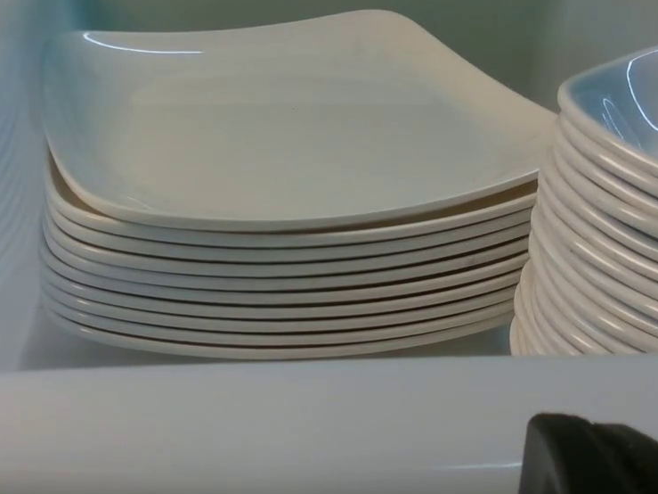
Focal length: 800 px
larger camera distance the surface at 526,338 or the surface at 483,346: The surface at 483,346.
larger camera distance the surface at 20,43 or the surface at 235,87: The surface at 235,87.
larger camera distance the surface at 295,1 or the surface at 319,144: The surface at 295,1.
